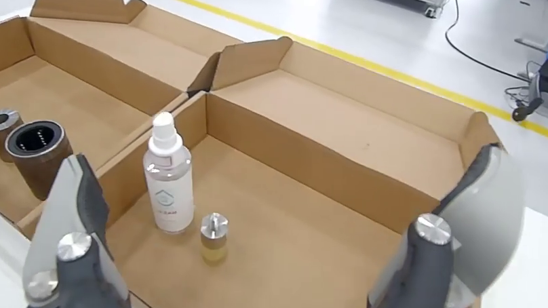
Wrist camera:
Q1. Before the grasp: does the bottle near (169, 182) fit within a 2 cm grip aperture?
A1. no

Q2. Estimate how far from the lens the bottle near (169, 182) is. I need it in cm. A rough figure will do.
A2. Depth: 28 cm.

